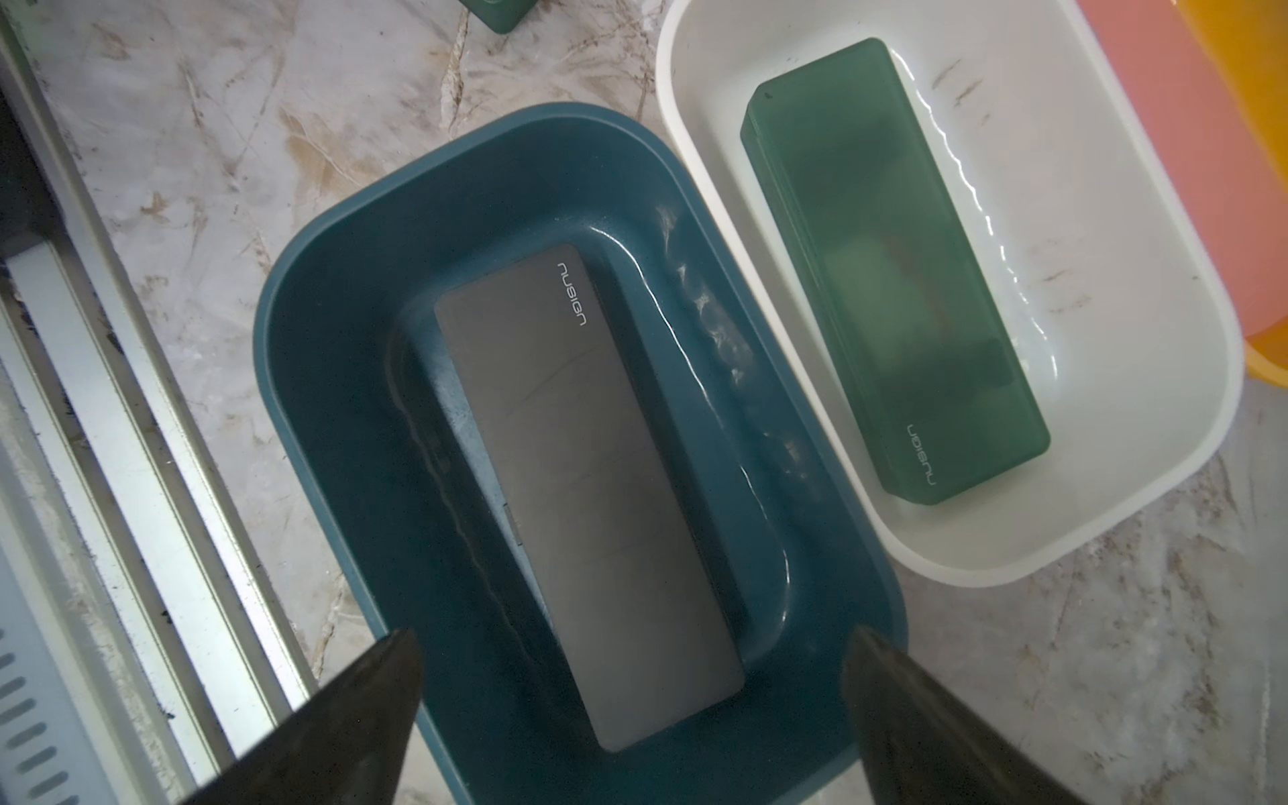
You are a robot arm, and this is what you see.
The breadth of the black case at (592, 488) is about 7.0 centimeters.
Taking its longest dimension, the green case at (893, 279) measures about 19.4 centimeters.
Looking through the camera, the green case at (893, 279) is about 21.1 centimeters away.
